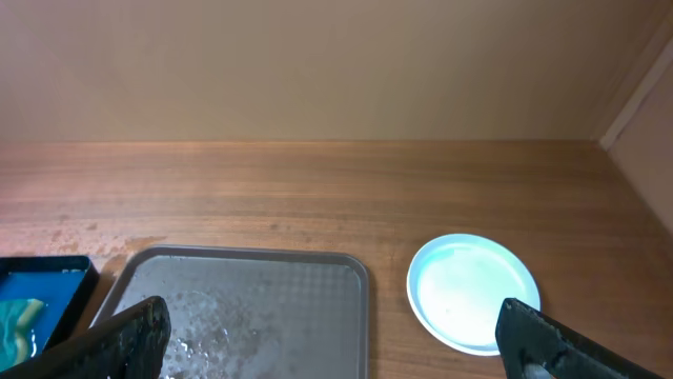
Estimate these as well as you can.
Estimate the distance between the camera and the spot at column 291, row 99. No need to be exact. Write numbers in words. Seventy-three centimetres.
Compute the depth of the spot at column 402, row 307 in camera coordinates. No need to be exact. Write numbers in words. Fifty-one centimetres.
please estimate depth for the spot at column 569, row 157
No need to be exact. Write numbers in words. Seventy-three centimetres.
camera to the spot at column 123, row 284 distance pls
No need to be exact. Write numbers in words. Fifty-five centimetres.
